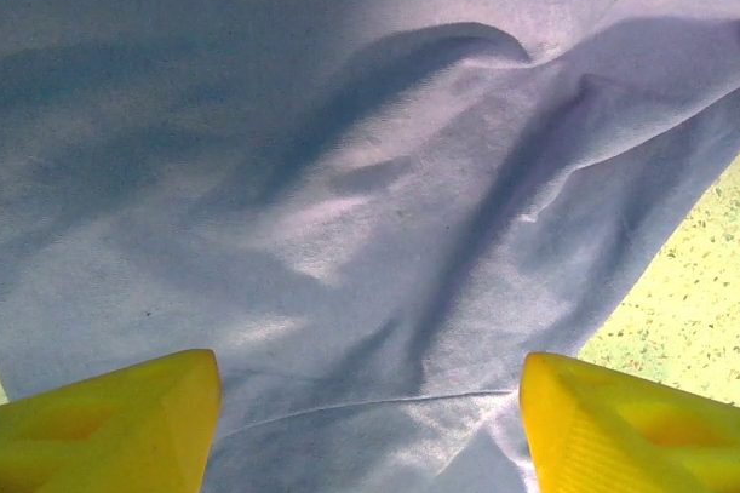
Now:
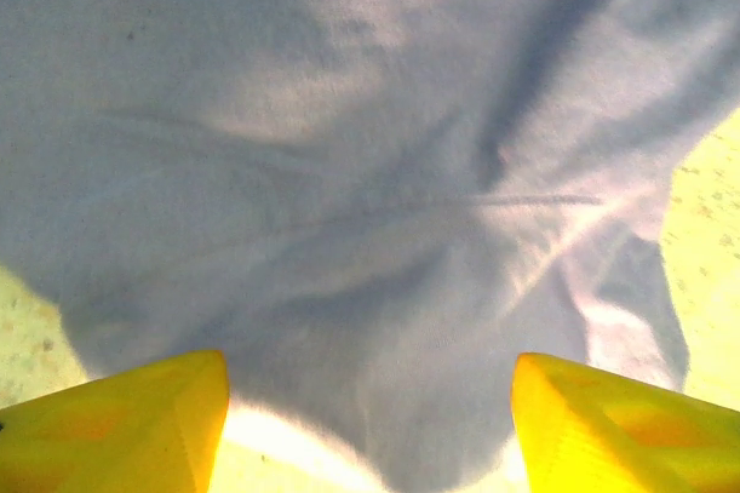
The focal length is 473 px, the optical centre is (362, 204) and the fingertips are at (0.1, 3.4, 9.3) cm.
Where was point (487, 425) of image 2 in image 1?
out of view
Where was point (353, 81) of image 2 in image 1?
[306, 319]
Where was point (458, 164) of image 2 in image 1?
[391, 368]
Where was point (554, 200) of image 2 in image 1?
[466, 396]
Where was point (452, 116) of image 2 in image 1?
[386, 329]
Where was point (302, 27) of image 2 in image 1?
[266, 289]
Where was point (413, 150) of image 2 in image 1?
[358, 358]
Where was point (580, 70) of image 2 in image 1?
[476, 302]
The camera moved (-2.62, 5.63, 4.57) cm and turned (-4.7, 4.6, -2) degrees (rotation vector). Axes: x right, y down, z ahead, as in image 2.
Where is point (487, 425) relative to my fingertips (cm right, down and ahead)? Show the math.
Match in image 1: out of view, so can't triangulate
Depth by eye ~ 16.8 cm
Right of the camera = (x - centre x) * depth / focal length = (487 - 362) * 16.8 / 473 = 4.4 cm
Down from the camera = (y - centre y) * depth / focal length = (425 - 204) * 16.8 / 473 = 7.8 cm
Offset = (right, down, depth) - fingertips = (4.4, 7.8, 16.8) - (0.1, 3.4, 9.3) = (4.3, 4.4, 7.5) cm
Would the fingertips close on that exact spot? no
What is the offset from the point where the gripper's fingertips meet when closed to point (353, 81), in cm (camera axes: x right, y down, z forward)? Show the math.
Match in image 1: (306, 319)
Lens distortion: small
Corrected for the turn = (306, 319) rotated by (4.7, -4.6, 2) degrees = (265, 277)
Disparity in y = 277 - 81 = 196 px
Pixels from centre = 277 - 204 = 73 px
Depth = (focal length * move down - pixels from centre * move ahead) / disparity = (473 * 5.63 - 73 * 4.57) / 196 = (2662.99 - 333.61) / 196 = 2329.38 / 196 = 11.9 cm
Right of the camera = (x - centre x) * depth / focal length = (353 - 362) * 11.9 / 473 = -0.2 cm
Down from the camera = (y - centre y) * depth / focal length = (81 - 204) * 11.9 / 473 = -3.1 cm
Offset = (right, down, depth) - fingertips = (-0.2, -3.1, 11.9) - (0.1, 3.4, 9.3) = (-0.3, -6.5, 2.6) cm
Would the fingertips close on that exact spot? no
